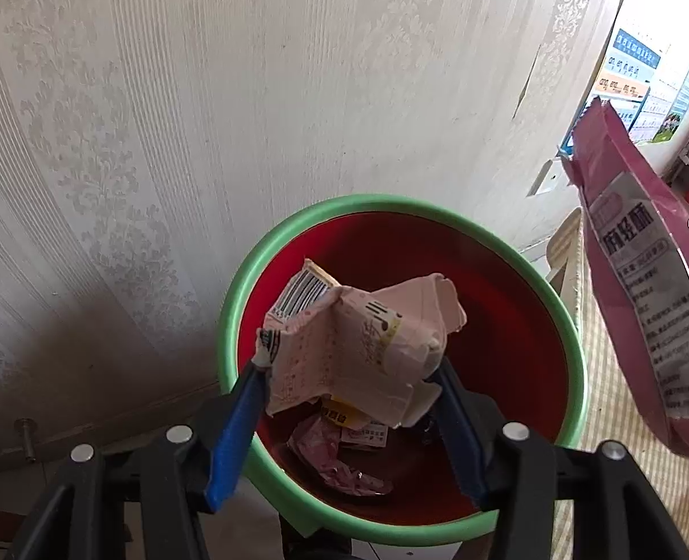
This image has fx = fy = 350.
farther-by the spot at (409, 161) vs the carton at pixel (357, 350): 263 mm
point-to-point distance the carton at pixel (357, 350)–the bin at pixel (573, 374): 174 mm
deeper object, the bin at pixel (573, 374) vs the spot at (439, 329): the bin at pixel (573, 374)
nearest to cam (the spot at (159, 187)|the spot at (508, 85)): the spot at (159, 187)
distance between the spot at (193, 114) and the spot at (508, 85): 349 mm
